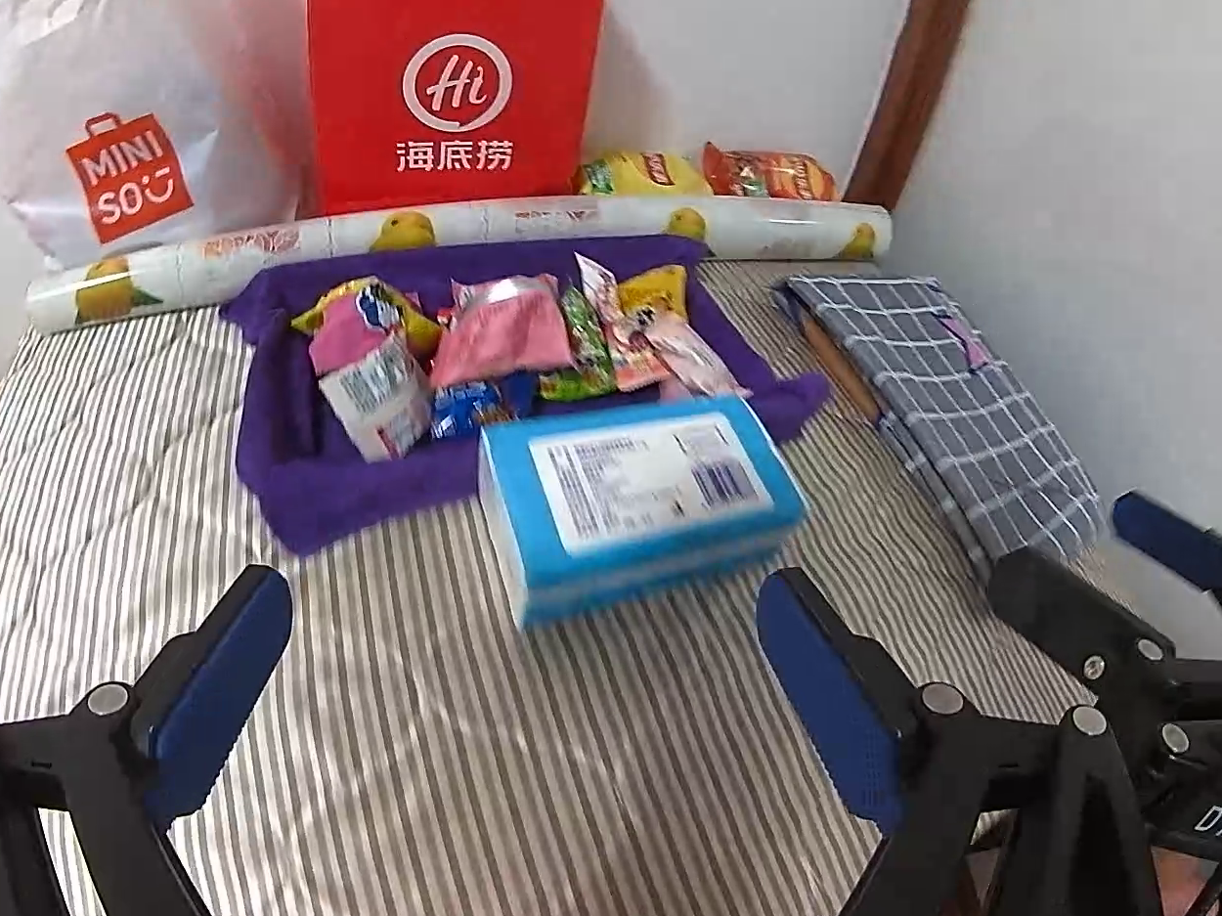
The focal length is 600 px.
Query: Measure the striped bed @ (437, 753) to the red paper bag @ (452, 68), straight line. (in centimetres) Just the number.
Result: 45
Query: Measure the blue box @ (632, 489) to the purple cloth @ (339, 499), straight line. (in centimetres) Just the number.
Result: 15
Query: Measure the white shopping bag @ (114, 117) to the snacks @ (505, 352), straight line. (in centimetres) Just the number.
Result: 33
